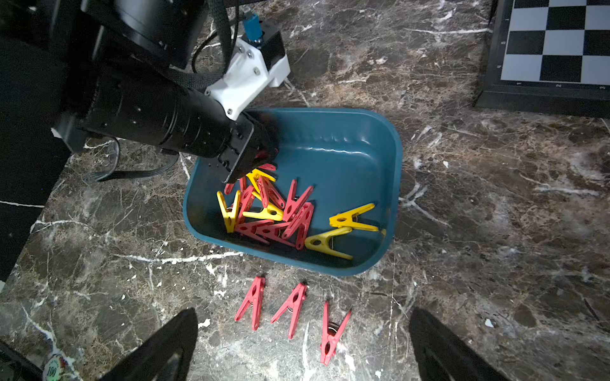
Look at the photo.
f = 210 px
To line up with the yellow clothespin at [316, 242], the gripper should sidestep right.
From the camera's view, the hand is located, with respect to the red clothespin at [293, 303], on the right.
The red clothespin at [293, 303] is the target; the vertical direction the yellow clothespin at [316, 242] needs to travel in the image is down.
